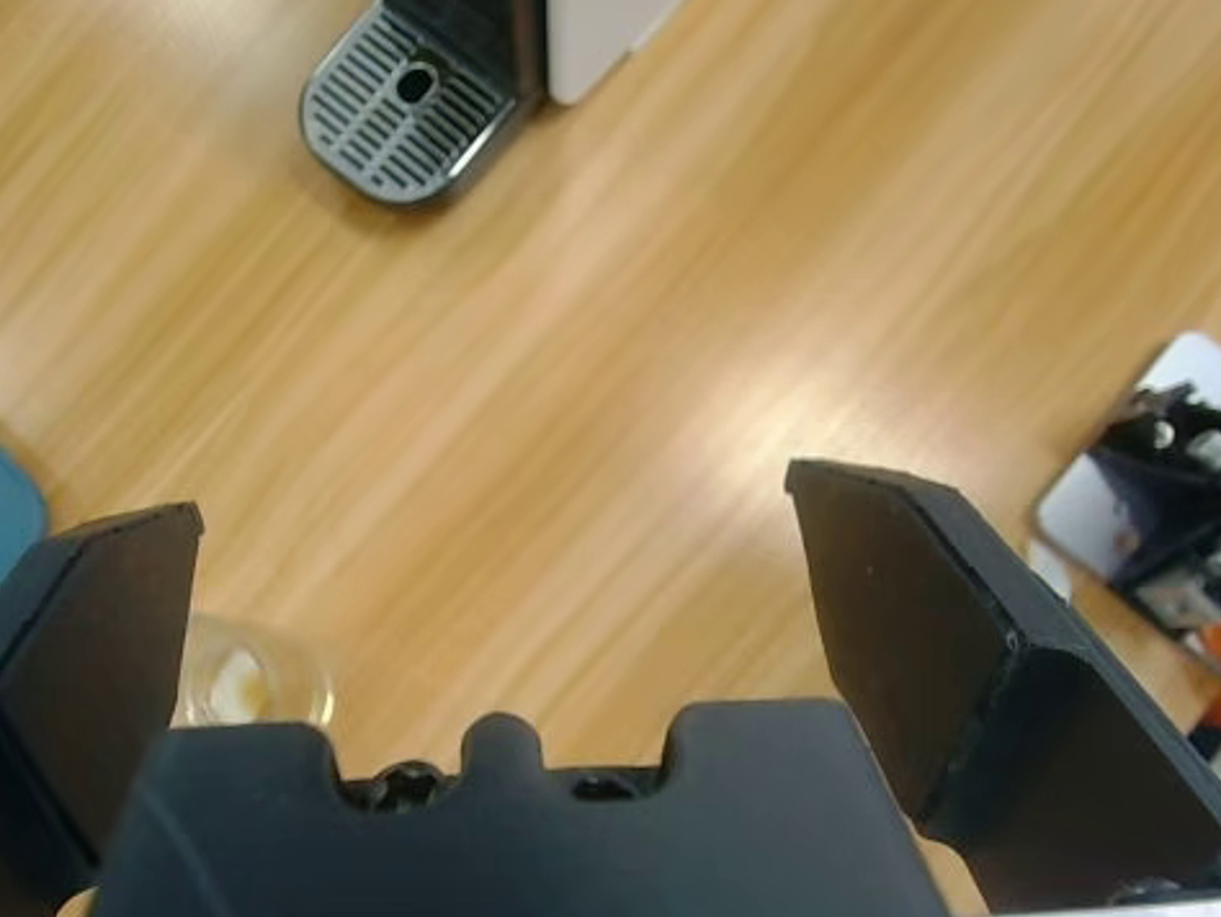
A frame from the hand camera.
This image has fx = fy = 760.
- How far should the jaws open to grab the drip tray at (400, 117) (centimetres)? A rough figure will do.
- About 8 centimetres
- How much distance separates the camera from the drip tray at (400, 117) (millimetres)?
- About 338 millimetres
